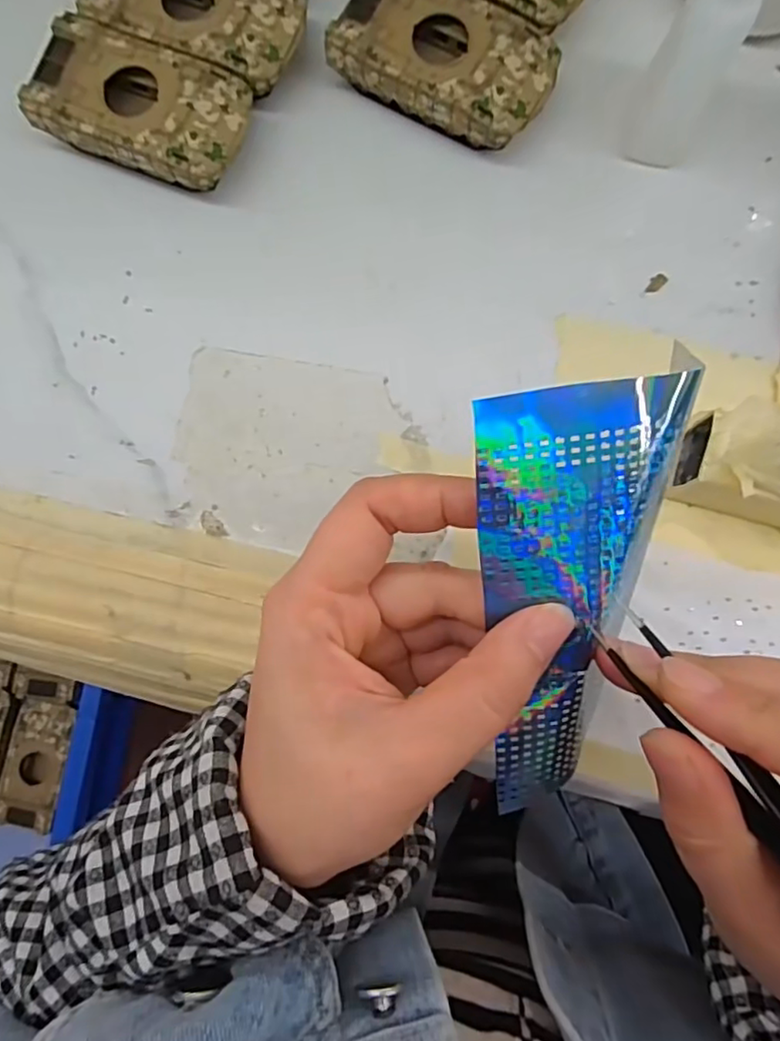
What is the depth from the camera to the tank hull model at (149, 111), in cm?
28.0
